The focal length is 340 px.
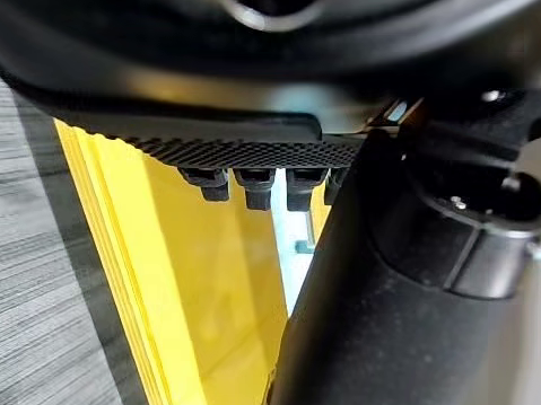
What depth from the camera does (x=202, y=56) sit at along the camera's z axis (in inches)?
1.90

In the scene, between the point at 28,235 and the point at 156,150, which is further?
the point at 28,235

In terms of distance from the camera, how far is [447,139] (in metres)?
0.054

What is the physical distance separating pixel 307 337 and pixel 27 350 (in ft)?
2.468

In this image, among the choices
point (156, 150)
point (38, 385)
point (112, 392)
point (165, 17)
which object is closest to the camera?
point (165, 17)

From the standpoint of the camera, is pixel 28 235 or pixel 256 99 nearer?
pixel 256 99

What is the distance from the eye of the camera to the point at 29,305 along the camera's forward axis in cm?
63.2

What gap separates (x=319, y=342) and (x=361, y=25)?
0.052 metres

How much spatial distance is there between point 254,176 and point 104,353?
76.5cm

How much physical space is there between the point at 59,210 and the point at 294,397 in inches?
29.37

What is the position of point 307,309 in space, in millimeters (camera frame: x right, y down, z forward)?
(7, 21, 65)

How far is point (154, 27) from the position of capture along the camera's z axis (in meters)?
0.047

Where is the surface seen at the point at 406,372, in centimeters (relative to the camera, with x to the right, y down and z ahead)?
(2.4, 3.0, 5.7)

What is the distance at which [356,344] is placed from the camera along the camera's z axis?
5.8cm

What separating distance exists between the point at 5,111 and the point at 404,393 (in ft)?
2.516

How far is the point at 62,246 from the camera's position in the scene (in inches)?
27.07

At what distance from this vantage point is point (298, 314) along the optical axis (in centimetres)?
6.9

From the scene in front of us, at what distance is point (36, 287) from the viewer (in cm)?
64.4

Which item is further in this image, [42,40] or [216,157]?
[216,157]

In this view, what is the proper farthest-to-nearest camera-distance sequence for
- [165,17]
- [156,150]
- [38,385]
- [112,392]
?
1. [112,392]
2. [38,385]
3. [156,150]
4. [165,17]

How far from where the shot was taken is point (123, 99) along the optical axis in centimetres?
5.8

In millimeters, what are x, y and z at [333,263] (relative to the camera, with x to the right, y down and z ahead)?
(11, 11, 60)

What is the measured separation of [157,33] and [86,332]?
32.06 inches
